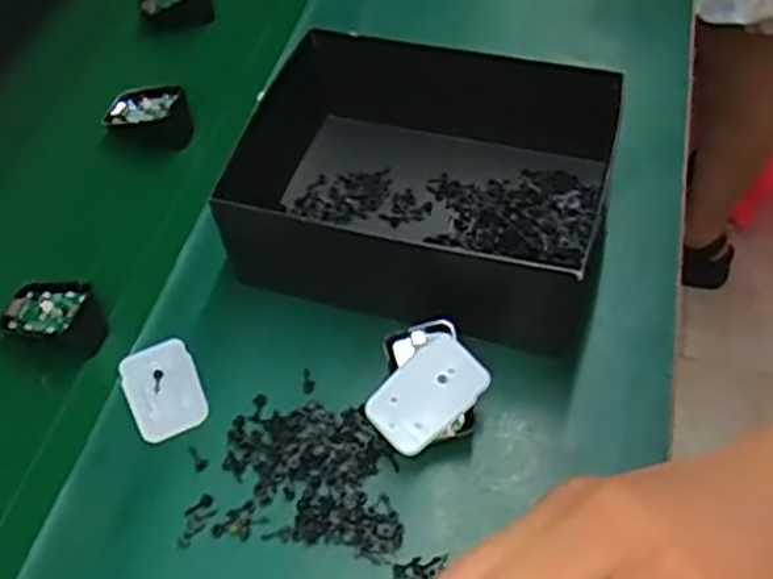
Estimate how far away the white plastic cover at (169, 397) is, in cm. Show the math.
Opposite edges: (147, 347), (181, 433)
Real span ≈ 5.8 cm
Apparent span = √((181 - 147)² + (433 - 347)²) = 92 px
Focal length ≈ 810 px
Depth = focal length · real span / apparent span = 810 · 5.8 / 92 = 51.1 cm
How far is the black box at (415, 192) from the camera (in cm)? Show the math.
Opposite edges: (215, 187), (602, 243)
Real span ≈ 27.1 cm
Apparent span = √((602 - 215)² + (243 - 187)²) = 391 px
Depth = focal length · real span / apparent span = 810 · 27.1 / 391 = 56.1 cm
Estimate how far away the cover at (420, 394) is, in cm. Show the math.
Opposite edges: (471, 353), (387, 442)
Real span ≈ 7.1 cm
Apparent span = √((471 - 387)² + (442 - 353)²) = 122 px
Depth = focal length · real span / apparent span = 810 · 7.1 / 122 = 47.1 cm
